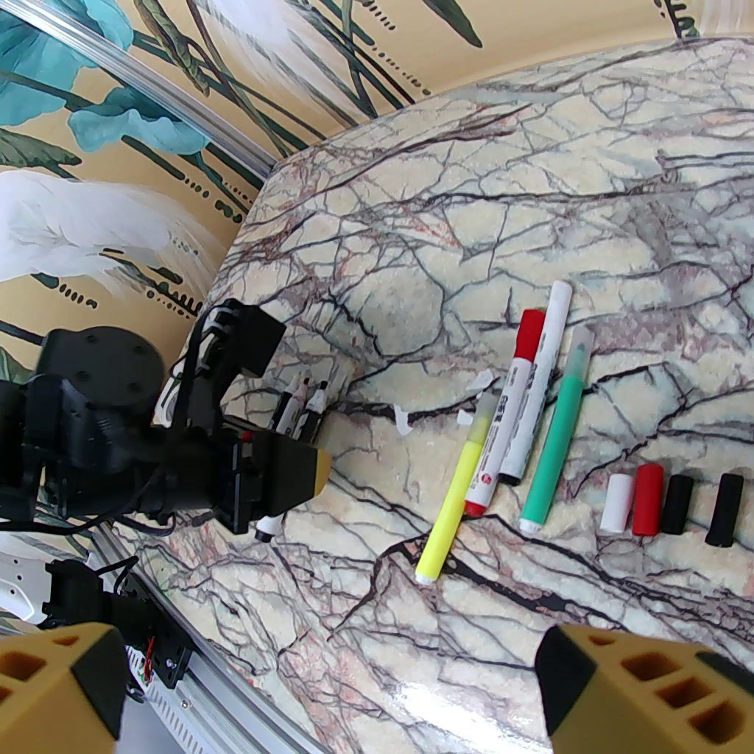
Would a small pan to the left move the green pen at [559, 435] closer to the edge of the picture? yes
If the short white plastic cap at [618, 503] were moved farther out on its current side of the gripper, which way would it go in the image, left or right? right
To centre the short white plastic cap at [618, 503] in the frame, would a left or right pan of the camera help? right
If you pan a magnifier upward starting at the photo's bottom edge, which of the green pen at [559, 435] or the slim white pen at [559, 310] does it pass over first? the green pen
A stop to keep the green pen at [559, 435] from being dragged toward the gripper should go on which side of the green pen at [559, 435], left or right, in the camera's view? left
